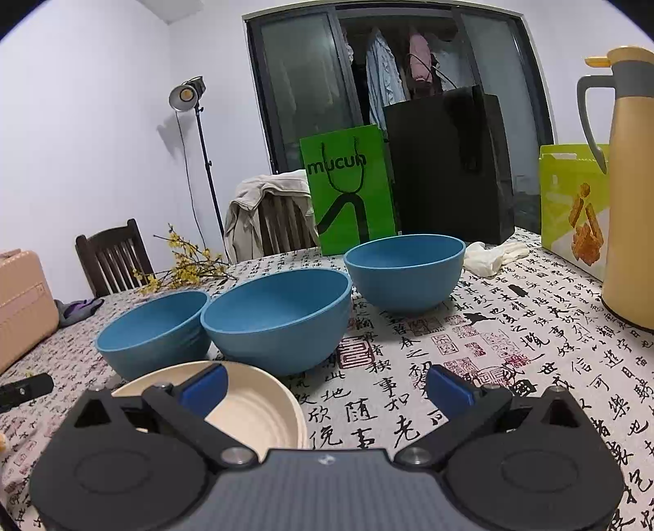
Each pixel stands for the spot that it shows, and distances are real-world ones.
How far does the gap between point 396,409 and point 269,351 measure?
0.11 m

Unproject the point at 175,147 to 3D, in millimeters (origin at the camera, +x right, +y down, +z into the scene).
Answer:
(-1002, -978, 1654)

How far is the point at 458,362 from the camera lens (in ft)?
0.84

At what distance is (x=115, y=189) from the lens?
111.8 cm

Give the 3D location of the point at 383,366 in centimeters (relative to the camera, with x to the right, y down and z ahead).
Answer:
(5.2, 6.6, 27.6)

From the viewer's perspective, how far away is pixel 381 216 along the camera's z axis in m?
0.63

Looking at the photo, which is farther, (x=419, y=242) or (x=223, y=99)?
(x=223, y=99)

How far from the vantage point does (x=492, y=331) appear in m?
0.29

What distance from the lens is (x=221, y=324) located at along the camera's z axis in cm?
30.8

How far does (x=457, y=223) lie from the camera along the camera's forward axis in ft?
1.99

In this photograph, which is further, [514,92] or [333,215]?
[514,92]

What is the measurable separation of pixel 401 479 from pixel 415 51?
10.169 ft

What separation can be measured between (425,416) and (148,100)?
2.10 meters

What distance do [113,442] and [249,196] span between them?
138.6 centimetres

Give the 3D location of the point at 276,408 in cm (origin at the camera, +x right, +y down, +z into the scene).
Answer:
(-3.7, 8.1, 20.6)

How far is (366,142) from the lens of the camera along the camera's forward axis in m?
0.58

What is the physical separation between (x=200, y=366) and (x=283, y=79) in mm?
2291

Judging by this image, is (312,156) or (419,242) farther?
(312,156)

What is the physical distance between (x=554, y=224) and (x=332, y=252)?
483mm

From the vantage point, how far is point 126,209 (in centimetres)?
120.1

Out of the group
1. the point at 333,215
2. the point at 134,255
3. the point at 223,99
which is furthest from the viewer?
the point at 223,99

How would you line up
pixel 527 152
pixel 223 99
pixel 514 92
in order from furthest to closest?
pixel 527 152
pixel 514 92
pixel 223 99

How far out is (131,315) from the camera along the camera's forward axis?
0.34 metres
